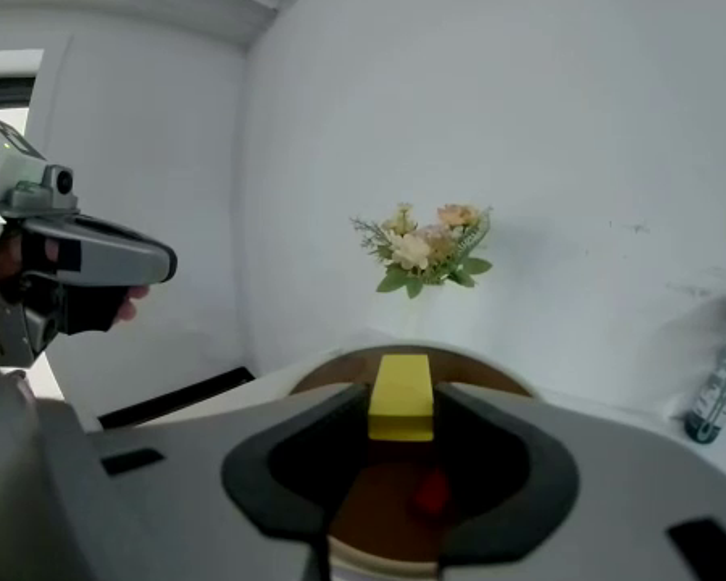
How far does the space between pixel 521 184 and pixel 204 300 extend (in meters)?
1.484

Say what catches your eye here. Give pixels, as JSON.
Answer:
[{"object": "red block", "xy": [433, 496]}]

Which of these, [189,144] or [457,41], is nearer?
[457,41]

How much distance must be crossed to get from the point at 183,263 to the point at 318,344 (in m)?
0.880

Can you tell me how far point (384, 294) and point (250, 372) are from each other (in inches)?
49.68

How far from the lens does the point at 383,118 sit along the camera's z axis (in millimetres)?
486

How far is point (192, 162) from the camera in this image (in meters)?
1.022

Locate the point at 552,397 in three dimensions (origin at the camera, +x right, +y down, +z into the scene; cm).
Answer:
(32.7, 20.2, 34.0)

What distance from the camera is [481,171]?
371 mm

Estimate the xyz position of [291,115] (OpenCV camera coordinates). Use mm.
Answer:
(-271, -601, 725)

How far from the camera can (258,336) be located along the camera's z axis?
4.035ft

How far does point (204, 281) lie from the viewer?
4.036 ft

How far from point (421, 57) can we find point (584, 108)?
35.7cm

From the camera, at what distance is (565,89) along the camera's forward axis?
231mm

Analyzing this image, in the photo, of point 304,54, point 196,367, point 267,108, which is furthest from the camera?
point 196,367

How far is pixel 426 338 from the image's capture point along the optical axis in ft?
1.743

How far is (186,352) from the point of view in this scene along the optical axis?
4.060 feet

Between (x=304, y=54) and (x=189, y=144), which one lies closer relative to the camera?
(x=304, y=54)
